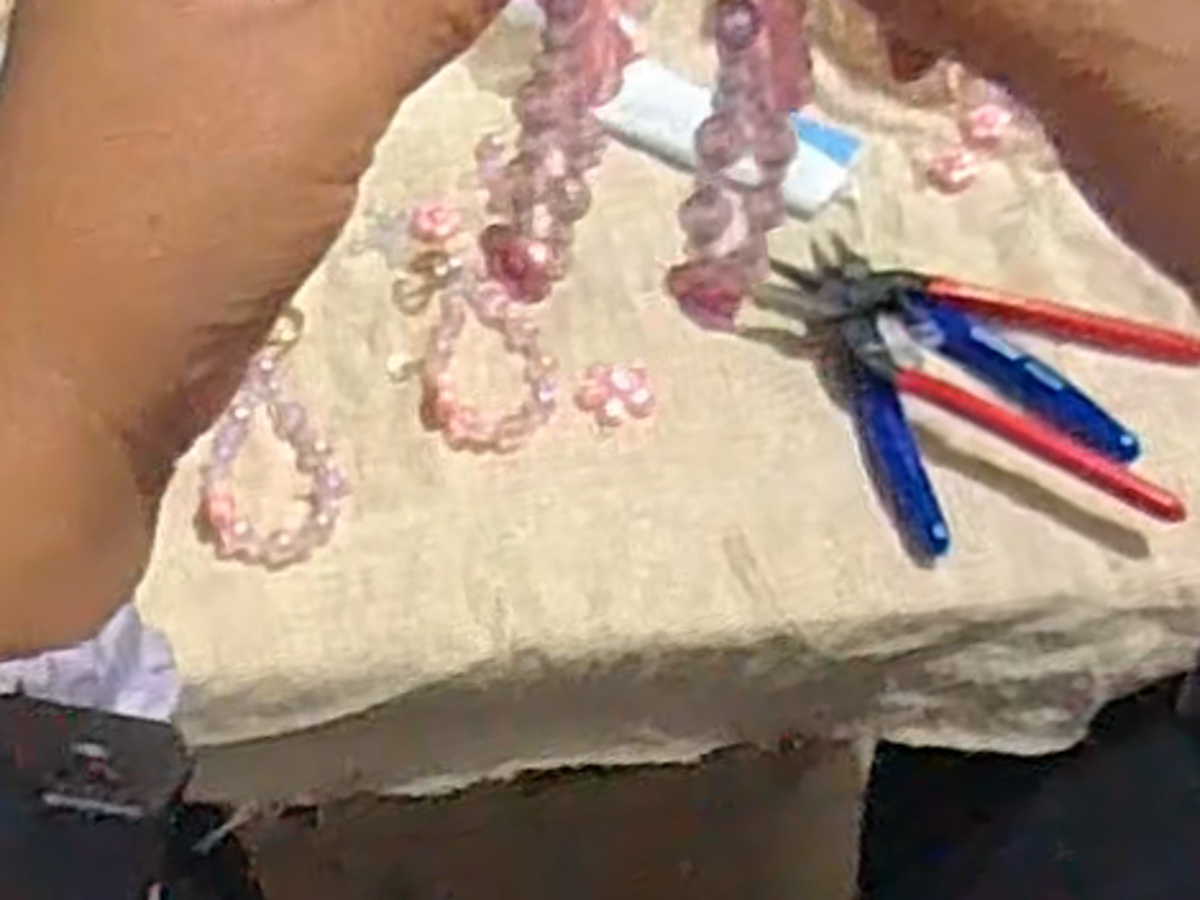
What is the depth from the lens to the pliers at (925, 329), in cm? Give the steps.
Edges: (785, 265), (938, 564)
Physical span parallel to the image plane ~ 10.9 cm
Span in the image = sqrt((938 - 785)**2 + (564 - 265)**2) = 336 px
Focal length ~ 1710 px
Distance from the camera = focal length * physical span / span in the image = 1710 * 10.9 / 336 = 55.5 cm
